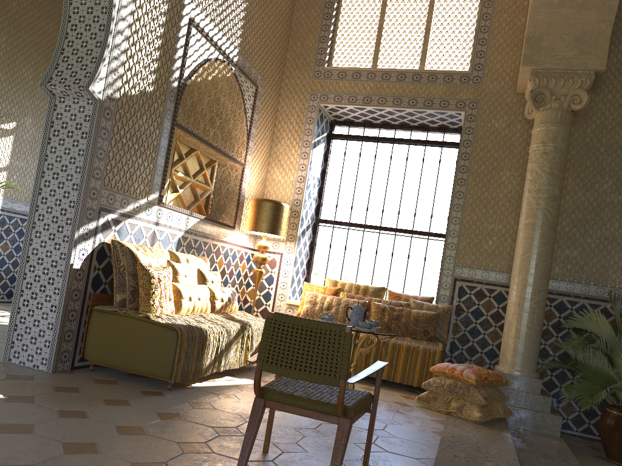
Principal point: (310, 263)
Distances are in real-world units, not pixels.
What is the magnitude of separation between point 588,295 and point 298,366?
7.11m

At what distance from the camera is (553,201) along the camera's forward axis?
842cm

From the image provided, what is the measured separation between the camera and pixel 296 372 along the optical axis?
3.63 m

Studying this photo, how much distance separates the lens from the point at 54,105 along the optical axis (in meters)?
6.23

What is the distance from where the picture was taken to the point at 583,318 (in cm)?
796

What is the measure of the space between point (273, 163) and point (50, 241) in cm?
550

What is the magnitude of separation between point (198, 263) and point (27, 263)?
8.37ft

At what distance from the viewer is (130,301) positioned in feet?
20.9

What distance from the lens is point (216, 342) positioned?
6.72 m

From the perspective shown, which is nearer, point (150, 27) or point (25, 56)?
point (150, 27)

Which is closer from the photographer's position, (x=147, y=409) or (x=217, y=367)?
(x=147, y=409)

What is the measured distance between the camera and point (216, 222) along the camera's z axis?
907 cm

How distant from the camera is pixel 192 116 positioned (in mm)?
7957

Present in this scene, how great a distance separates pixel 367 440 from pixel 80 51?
17.3ft

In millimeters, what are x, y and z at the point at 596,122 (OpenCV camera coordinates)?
(4861, -2397, 9148)

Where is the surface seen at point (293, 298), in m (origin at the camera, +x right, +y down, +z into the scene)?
(-0.36, 0.72, 10.82)

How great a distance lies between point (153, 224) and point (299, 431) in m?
3.70

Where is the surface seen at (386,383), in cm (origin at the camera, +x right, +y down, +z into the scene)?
(125, 200, 892)

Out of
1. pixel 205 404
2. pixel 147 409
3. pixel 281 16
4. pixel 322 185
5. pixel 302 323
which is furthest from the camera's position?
pixel 322 185

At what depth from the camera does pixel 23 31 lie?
10910 millimetres

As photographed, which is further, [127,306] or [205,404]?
[127,306]

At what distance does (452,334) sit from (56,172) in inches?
268

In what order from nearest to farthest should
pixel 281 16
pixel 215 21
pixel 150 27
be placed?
pixel 150 27 → pixel 215 21 → pixel 281 16
